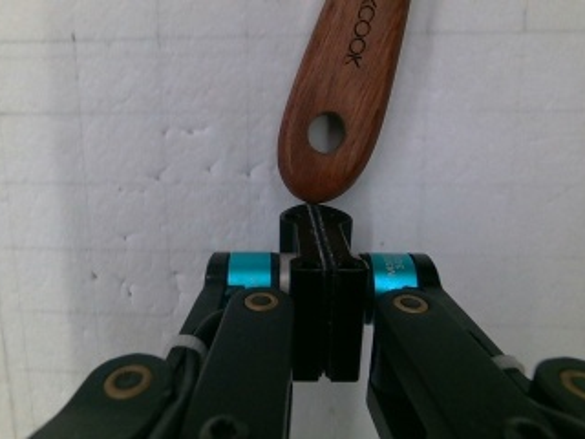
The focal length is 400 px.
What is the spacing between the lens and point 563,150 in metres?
0.11

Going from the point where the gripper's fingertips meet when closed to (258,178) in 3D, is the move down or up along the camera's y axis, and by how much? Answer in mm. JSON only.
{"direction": "up", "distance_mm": 19}

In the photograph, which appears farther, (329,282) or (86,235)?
(86,235)

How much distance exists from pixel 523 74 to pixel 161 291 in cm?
11.6

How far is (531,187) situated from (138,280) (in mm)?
113

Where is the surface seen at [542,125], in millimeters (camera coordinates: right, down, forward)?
(66, -25, 107)

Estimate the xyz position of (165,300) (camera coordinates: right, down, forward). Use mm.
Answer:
(-38, 24, 116)

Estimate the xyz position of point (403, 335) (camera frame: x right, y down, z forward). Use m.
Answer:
(0.017, 0.018, 0.062)

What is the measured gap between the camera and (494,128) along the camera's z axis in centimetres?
10.7

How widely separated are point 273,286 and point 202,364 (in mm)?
20

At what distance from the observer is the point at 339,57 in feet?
0.30

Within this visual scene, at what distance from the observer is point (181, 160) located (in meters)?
0.11

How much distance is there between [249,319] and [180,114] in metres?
0.07

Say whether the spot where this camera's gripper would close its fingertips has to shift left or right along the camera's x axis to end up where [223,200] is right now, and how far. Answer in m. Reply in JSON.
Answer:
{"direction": "left", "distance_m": 0.024}

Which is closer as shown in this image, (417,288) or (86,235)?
(417,288)

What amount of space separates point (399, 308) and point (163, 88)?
8.3 centimetres

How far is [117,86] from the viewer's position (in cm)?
10.7

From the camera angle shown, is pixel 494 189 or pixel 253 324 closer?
pixel 253 324

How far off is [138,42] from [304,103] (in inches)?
1.95

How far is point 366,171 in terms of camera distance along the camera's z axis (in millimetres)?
109

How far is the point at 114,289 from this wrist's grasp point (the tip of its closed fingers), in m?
0.06

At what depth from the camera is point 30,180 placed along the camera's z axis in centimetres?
11.1

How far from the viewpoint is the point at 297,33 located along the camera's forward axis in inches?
4.10

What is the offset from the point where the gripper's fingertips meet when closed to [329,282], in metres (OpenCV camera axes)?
(0.003, 0.004, -0.040)

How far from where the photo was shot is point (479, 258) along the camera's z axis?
113mm
